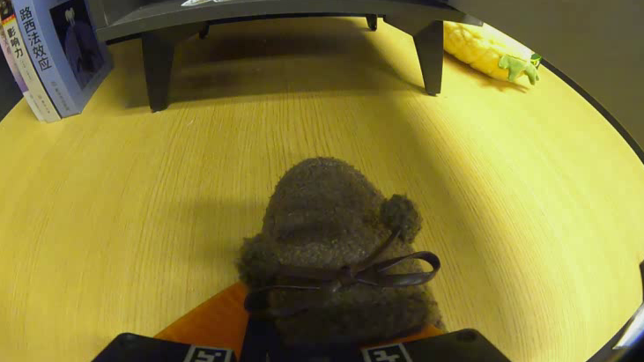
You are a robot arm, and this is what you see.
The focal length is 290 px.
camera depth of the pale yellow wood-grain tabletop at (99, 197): 20 cm
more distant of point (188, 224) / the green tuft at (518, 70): The green tuft at (518, 70)
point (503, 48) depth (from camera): 33 cm
